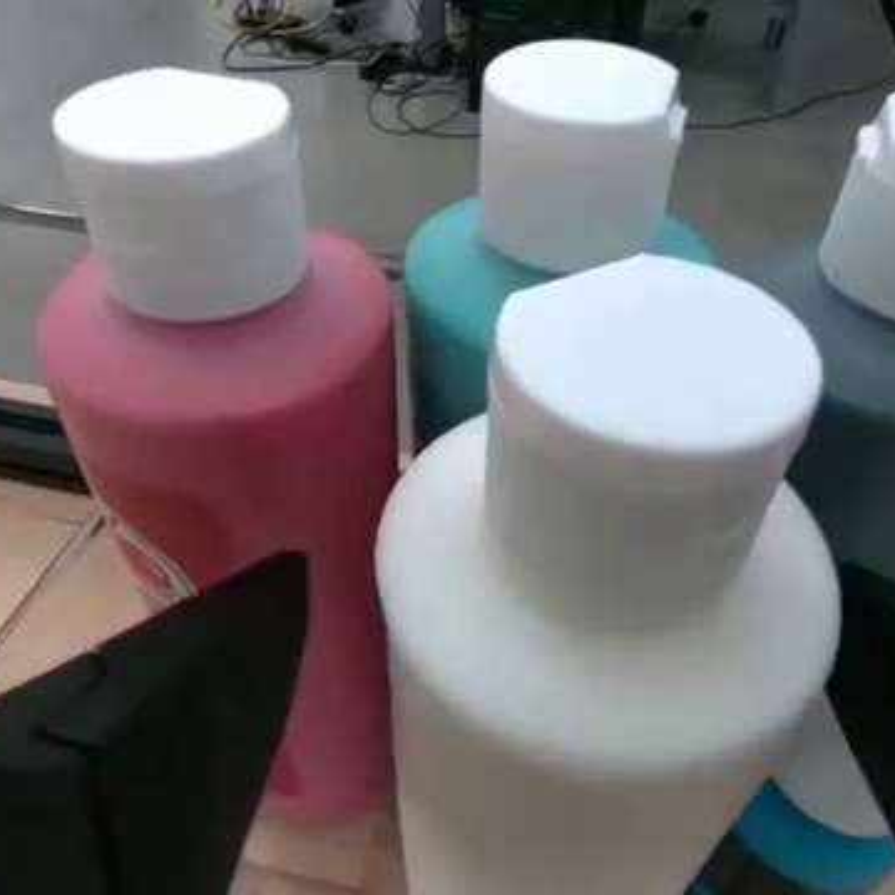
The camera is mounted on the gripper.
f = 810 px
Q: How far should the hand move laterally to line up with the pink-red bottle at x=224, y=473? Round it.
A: left: 5 centimetres
